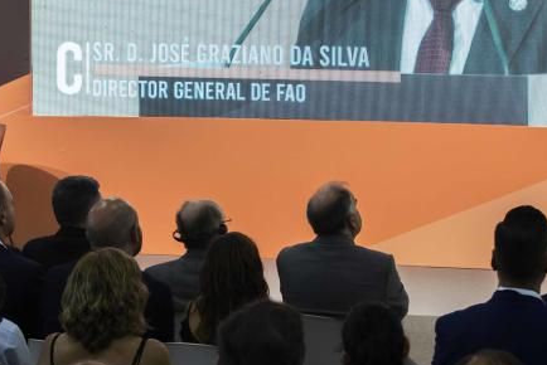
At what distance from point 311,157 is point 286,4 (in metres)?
1.01

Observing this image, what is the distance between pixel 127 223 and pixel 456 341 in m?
1.53

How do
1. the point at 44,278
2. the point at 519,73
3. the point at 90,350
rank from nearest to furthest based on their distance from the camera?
the point at 90,350 < the point at 44,278 < the point at 519,73

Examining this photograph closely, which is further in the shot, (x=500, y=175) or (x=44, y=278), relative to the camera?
(x=500, y=175)

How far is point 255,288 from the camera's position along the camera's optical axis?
4.27 metres

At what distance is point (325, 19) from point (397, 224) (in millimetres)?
1408

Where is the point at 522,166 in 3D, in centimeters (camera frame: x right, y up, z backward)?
(157, 10, -902)

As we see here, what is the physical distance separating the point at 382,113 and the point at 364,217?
69 centimetres

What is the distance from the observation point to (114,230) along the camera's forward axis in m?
4.89

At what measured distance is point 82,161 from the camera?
9.78 m

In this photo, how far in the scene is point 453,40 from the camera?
897 cm

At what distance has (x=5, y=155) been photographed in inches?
390

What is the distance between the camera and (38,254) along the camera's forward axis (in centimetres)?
520

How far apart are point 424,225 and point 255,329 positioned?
21.3ft

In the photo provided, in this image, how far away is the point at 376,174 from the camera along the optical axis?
30.4 feet

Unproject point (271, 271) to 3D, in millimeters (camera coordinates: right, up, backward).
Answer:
(-13, -593, -9525)

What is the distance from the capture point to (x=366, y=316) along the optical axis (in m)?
3.24

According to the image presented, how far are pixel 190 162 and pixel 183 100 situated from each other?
44 cm

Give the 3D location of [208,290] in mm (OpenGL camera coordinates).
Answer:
(-196, -325, -4297)

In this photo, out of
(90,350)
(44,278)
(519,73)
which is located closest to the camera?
(90,350)

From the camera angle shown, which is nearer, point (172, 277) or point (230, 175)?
point (172, 277)

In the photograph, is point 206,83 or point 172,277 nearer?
point 172,277

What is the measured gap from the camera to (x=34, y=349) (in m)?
4.43
